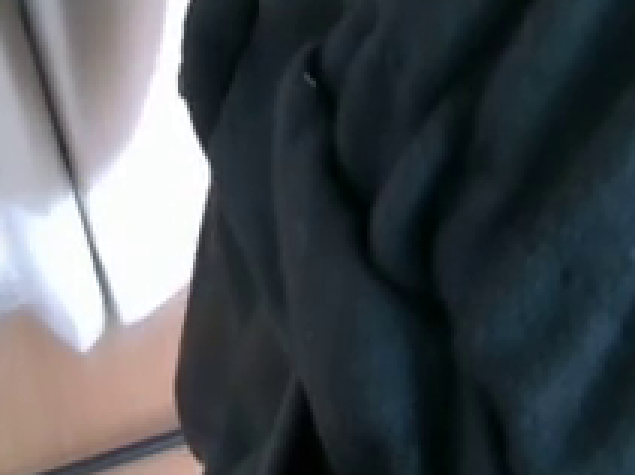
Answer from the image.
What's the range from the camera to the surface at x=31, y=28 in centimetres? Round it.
The range from the camera to the surface at x=31, y=28 is 67cm.

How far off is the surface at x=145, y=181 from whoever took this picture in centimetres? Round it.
The camera sees the surface at x=145, y=181 at a depth of 93cm.

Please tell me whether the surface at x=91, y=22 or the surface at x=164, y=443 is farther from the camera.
Between the surface at x=91, y=22 and the surface at x=164, y=443, the object deeper in the scene is the surface at x=164, y=443.

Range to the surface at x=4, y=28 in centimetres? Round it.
The camera depth at the surface at x=4, y=28 is 65cm.

